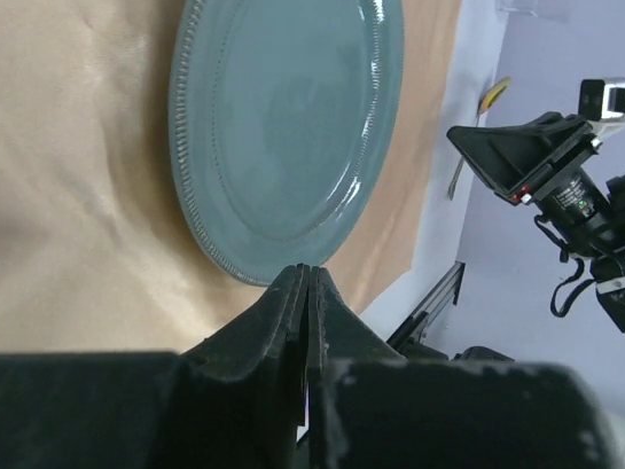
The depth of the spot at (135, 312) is 209 mm.
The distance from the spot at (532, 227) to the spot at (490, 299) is 170 mm.
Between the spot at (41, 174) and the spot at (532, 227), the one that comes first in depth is the spot at (41, 174).
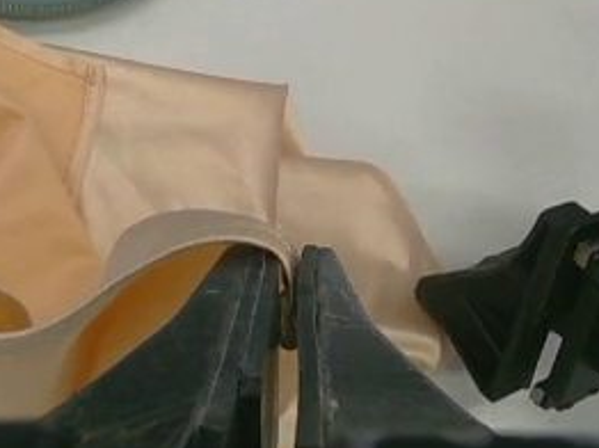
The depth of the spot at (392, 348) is 97 mm.
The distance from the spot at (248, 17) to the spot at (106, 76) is 90 mm.
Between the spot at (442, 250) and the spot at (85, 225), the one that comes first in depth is the spot at (85, 225).
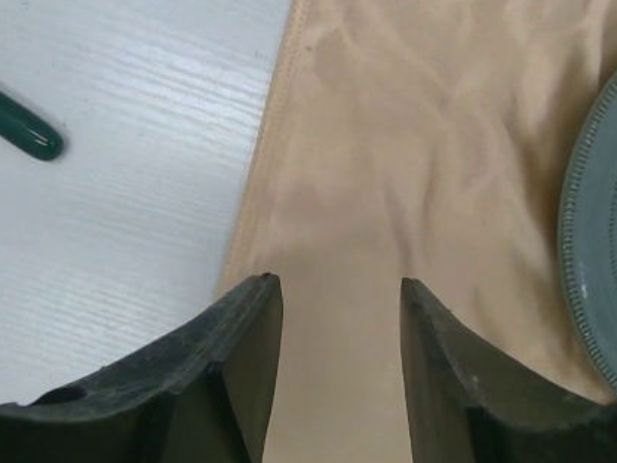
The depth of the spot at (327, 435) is 269 mm.
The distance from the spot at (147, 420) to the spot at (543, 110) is 245 mm.
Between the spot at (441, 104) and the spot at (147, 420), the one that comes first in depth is the spot at (147, 420).
